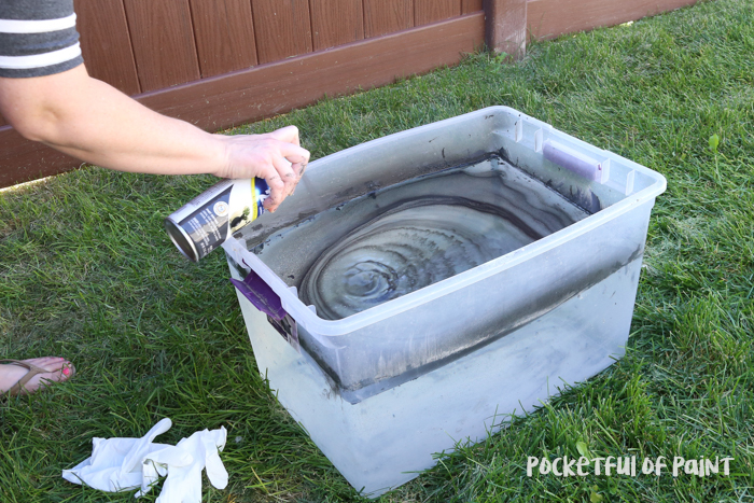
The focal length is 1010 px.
**Question:** How far away does the clear plastic storage bin at (457, 317) sit from the point where this was shot? (in metres)
**Answer:** about 1.29 metres

**Question:** Please determine how far apart the clear plastic storage bin at (457, 317) and the spray paint can at (215, 215) are. (in metres)
**Answer:** about 0.33 metres

**Question:** How far back from the lens is the spot at pixel (443, 299)? (in metres)
**Answer:** about 1.26 metres

**Question:** Find the depth of the spray paint can at (215, 215). (in metres)
**Answer:** about 1.29 metres

**Question:** For this photo, is the spot at pixel (227, 211) or the spot at pixel (608, 348) closer to the camera?
**Answer:** the spot at pixel (227, 211)

**Question:** So how far away from us is the spot at pixel (381, 315) in this picture? (in metres)
**Answer:** about 1.22 metres

**Question:** Between the spot at pixel (443, 299) and the spot at pixel (381, 315), how far is it? (in metres)
**Answer:** about 0.09 metres

